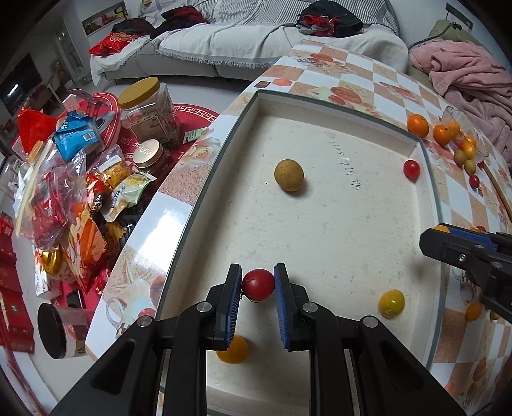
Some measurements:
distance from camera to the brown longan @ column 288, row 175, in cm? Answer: 15 cm.
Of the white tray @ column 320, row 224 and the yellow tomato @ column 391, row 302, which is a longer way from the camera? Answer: the white tray
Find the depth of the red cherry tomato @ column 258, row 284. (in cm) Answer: Its depth is about 11 cm.
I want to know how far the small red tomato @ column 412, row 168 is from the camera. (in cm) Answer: Approximately 17 cm.
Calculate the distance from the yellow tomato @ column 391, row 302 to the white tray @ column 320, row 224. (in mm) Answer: Around 88 mm.
